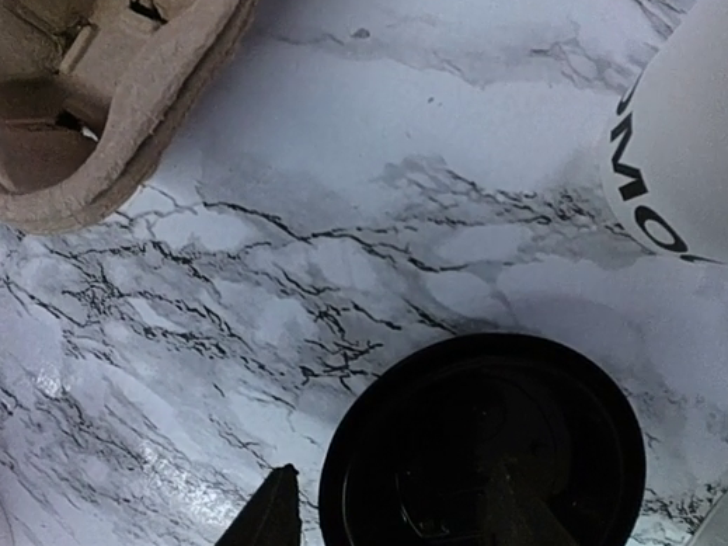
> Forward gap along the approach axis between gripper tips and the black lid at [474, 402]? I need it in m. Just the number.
0.039
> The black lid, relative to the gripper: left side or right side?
right
